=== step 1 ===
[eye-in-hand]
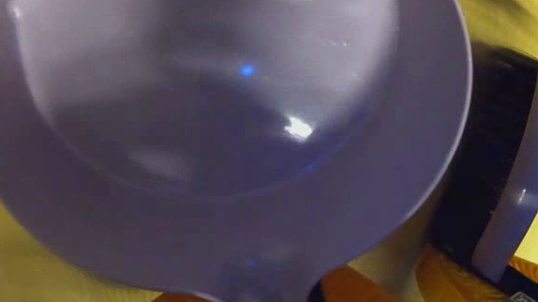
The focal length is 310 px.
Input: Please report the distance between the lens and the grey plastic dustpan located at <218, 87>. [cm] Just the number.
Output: 14.4
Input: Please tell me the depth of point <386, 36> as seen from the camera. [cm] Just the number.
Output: 13.9
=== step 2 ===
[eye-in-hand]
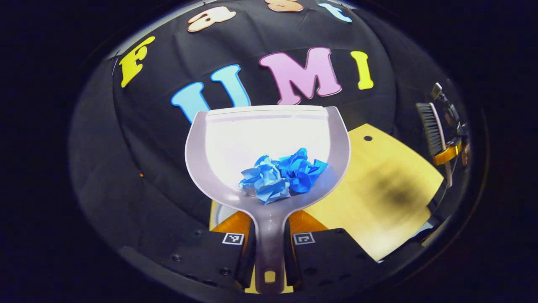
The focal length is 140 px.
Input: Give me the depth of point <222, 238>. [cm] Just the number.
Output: 6.5
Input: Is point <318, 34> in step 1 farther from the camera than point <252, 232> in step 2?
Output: yes
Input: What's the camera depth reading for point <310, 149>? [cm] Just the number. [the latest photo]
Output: 15.7
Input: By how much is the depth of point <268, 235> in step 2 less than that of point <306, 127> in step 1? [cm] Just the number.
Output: 6.1
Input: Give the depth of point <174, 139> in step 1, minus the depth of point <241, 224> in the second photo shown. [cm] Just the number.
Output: 5.2
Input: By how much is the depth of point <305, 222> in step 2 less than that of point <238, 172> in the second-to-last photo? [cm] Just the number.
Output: 5.8
